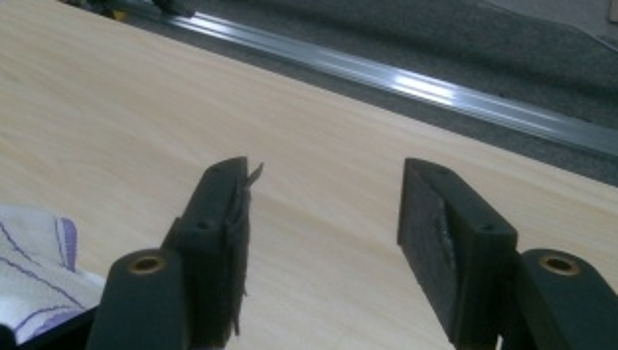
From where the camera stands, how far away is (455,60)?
4.084 feet

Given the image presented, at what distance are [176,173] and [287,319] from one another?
0.494 ft

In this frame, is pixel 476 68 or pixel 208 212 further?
pixel 476 68

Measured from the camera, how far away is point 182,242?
7.1 cm

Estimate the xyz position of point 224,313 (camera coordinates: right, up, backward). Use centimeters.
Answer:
(-1.5, -2.4, -7.4)

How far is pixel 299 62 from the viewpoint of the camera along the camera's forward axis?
1243 millimetres

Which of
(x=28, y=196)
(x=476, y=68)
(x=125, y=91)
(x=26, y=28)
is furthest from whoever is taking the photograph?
(x=476, y=68)

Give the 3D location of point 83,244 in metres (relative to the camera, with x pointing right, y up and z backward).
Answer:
(-0.174, -0.053, -0.323)

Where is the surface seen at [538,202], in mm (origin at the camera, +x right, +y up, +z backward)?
(171, -20, -330)

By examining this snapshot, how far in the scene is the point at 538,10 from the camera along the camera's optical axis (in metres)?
1.34

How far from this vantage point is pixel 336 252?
1.033 feet

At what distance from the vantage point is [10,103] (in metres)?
0.40

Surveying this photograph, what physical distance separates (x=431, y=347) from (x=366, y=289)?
0.05 m

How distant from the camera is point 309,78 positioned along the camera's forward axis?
122.3 centimetres

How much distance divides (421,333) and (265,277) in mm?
110

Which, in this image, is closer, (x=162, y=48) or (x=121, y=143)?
(x=121, y=143)

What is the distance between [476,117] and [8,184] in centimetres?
105.8

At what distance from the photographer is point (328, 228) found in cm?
32.4

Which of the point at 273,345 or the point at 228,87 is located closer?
the point at 273,345

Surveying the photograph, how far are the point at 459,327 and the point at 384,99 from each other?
1.14m

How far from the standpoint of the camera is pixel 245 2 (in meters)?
1.40

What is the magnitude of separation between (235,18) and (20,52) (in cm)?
101.5

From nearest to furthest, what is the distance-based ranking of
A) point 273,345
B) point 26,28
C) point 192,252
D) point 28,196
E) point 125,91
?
1. point 192,252
2. point 273,345
3. point 28,196
4. point 125,91
5. point 26,28
